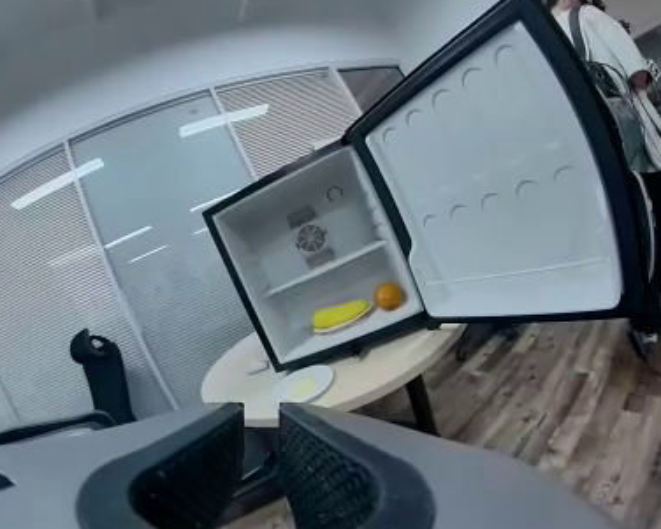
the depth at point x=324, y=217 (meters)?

Approx. 0.806 m

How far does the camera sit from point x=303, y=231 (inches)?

Approx. 31.8 in

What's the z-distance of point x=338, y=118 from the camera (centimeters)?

Approx. 207.8 cm

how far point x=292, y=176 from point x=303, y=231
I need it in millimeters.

Approx. 233 mm

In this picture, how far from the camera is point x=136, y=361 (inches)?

Approx. 48.1 in

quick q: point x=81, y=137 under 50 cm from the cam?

No

